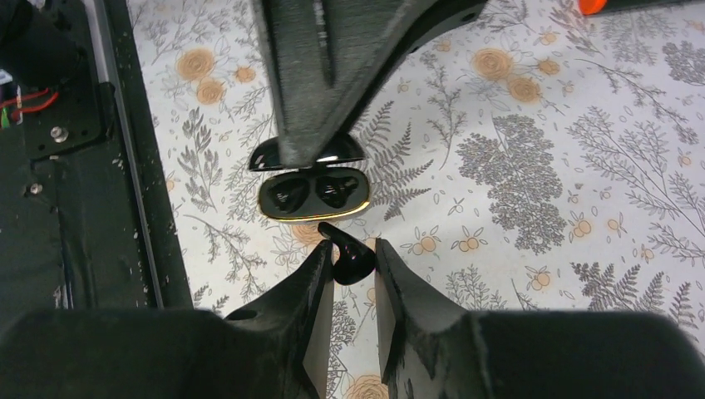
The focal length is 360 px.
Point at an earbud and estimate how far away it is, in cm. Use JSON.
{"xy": [287, 193], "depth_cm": 16.4}
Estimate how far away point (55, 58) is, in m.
0.339
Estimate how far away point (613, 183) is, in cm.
31.2
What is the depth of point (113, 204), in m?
0.320
